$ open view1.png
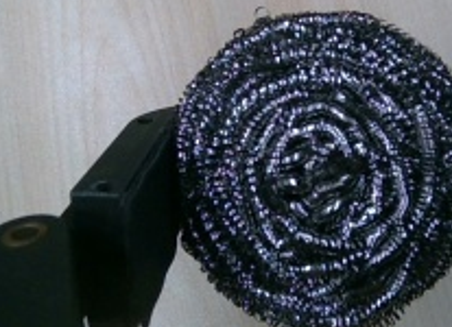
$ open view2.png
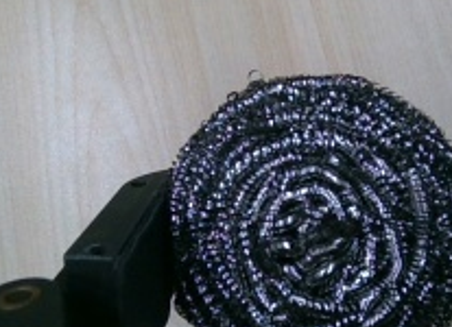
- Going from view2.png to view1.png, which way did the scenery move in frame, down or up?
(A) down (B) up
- B
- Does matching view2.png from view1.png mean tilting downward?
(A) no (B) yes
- A
